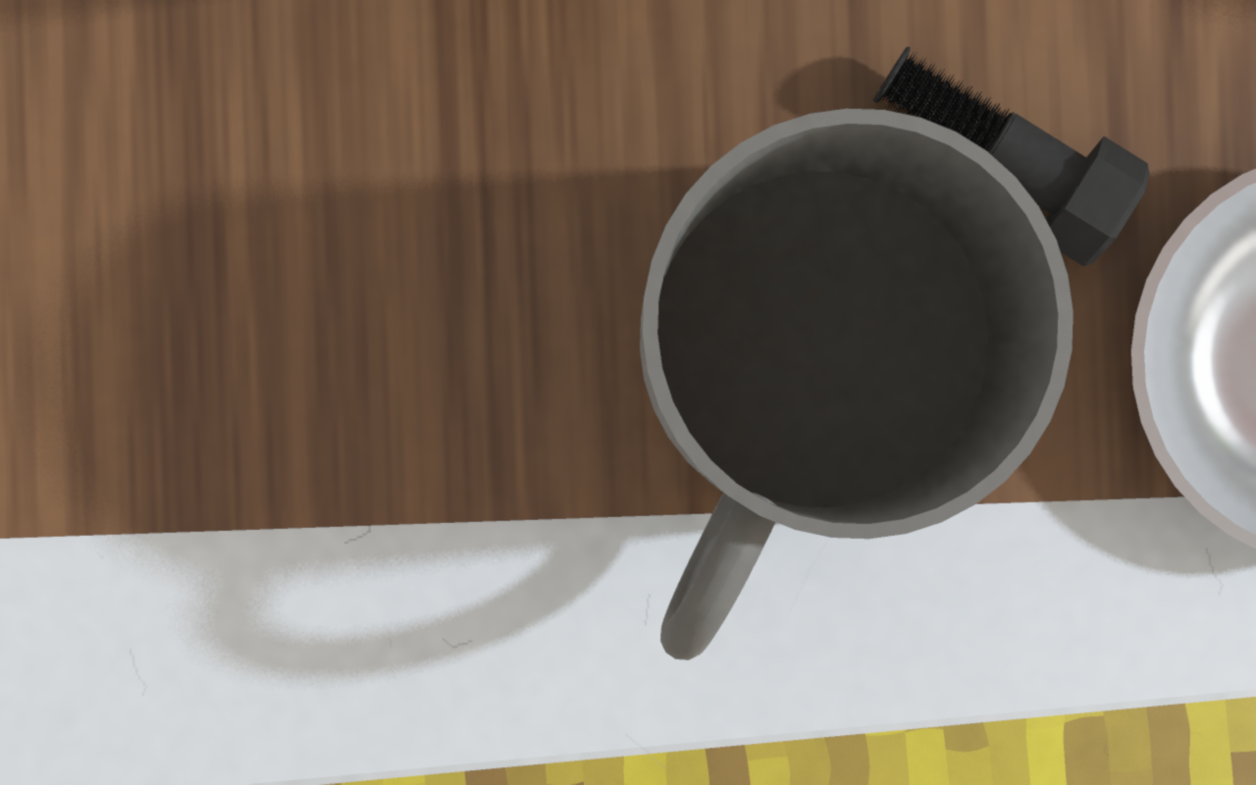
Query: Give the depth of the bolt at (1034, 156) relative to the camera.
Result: 59cm
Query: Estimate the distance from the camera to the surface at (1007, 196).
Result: 51cm
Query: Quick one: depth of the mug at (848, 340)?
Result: 61cm
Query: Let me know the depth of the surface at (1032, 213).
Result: 51cm
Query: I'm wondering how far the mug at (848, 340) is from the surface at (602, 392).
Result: 6cm
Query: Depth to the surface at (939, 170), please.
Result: 54cm
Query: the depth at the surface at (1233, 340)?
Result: 61cm
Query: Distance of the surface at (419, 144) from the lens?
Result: 61cm
